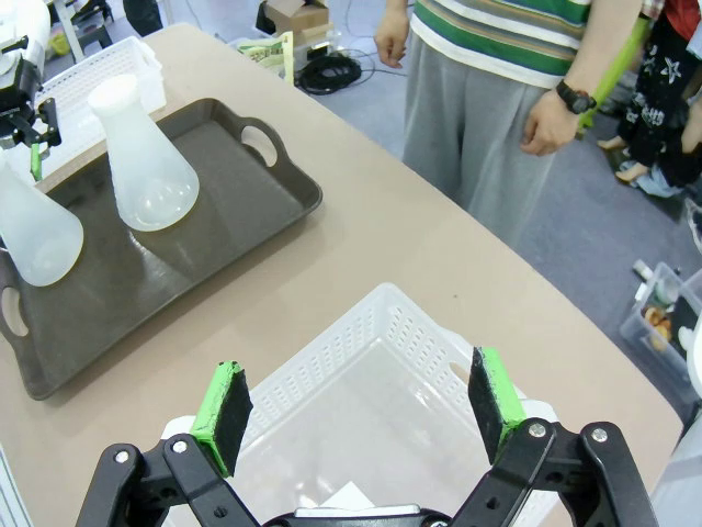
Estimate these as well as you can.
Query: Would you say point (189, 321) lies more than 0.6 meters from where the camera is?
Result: no
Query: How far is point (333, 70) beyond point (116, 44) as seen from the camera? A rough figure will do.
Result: roughly 1.5 meters
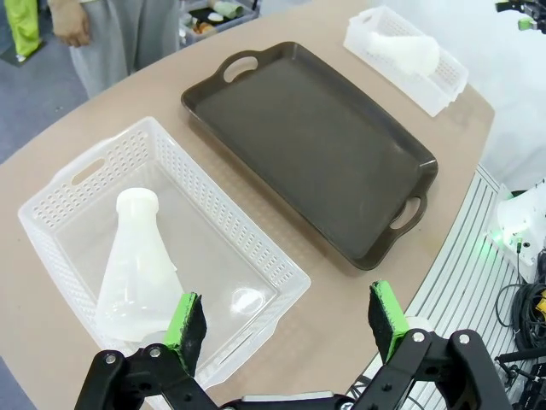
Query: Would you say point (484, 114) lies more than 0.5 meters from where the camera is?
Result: yes
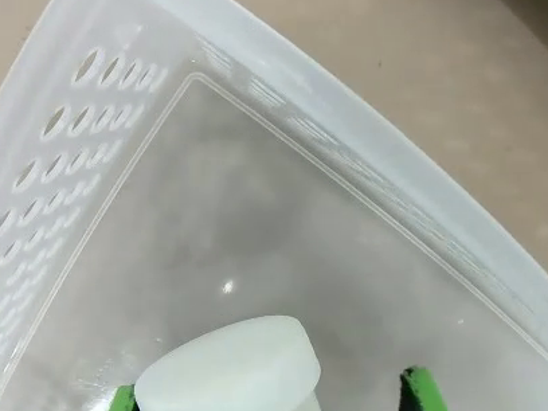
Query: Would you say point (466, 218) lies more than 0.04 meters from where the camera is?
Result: yes
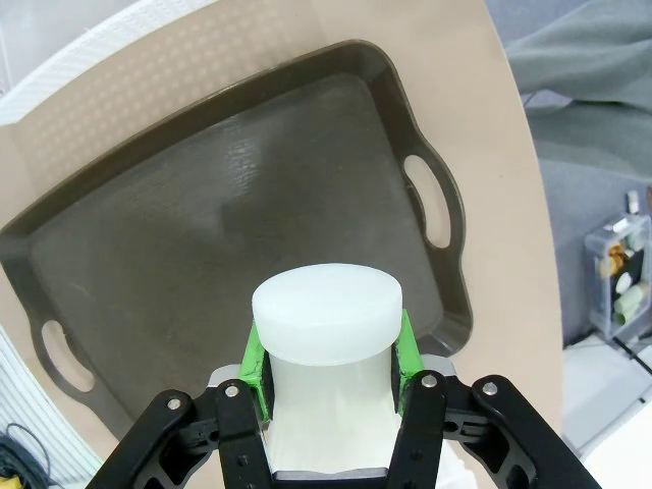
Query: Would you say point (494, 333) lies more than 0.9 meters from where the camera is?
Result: no
